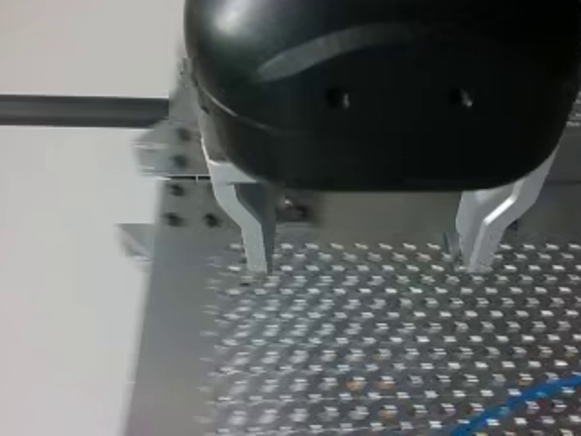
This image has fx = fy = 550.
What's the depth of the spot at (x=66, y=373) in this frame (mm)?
387 mm

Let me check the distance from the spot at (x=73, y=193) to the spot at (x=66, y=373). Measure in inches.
6.6 in

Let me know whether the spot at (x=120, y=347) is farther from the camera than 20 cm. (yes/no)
yes

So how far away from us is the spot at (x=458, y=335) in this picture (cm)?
39.9 cm

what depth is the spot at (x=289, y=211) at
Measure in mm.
449 mm

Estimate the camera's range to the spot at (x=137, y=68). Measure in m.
0.574 m

